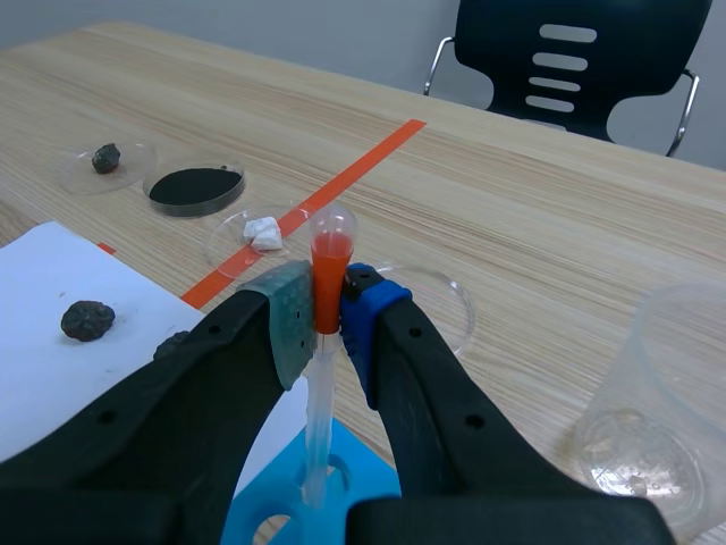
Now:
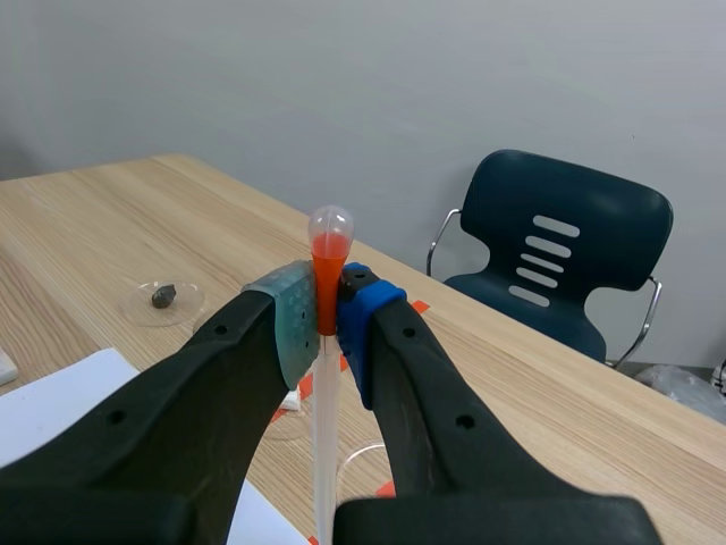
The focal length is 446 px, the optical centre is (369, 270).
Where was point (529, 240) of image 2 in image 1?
[537, 58]
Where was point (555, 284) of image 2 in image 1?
[571, 107]
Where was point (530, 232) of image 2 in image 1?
[537, 48]
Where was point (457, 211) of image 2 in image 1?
[450, 39]
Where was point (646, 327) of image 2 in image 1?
[681, 131]
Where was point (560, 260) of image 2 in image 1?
[576, 75]
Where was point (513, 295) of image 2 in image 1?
hidden
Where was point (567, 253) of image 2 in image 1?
[583, 65]
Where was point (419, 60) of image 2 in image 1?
out of view
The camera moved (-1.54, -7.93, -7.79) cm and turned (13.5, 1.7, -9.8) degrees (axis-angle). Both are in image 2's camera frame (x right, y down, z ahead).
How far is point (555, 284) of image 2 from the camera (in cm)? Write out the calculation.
Match in image 1: (571, 107)
Lens distortion: small
Without the rotation = (571, 107) rotated by (-13.5, -1.7, 9.8) degrees = (561, 252)
Parallax in y = 252 - 284 = -32 px
Pixels from centre = 252 - 270 = -18 px
Depth = (focal length · move down - pixels from centre · move ahead) / parallax = (446 · (-7.93) - (-18) · (-7.79)) / (-32) = (-3536.78 - 140.22) / (-32) = -3677 / (-32) = 114.9 cm
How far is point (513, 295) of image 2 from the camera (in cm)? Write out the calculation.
Match in image 1: hidden, so can't triangulate
Depth ≈ 118.4 cm
